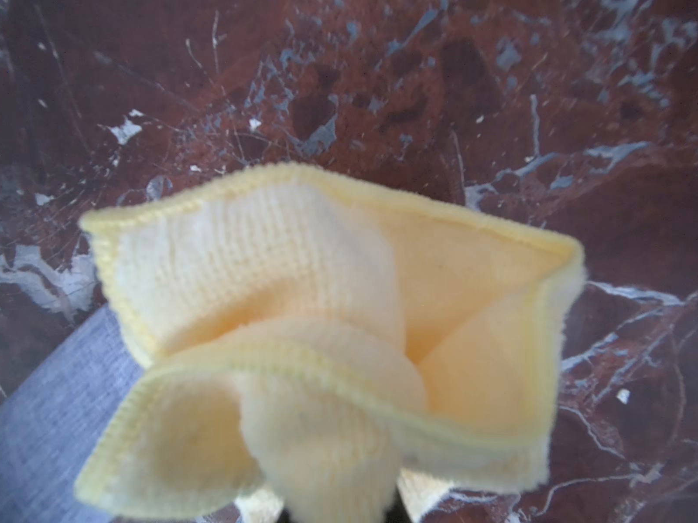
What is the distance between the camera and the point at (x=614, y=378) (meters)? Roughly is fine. 0.14
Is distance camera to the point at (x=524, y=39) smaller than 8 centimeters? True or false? False.
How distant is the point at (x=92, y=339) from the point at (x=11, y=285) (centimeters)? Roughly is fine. 7
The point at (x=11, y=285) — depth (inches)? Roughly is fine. 5
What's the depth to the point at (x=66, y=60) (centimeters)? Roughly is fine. 11
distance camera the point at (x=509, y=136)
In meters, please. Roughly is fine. 0.11
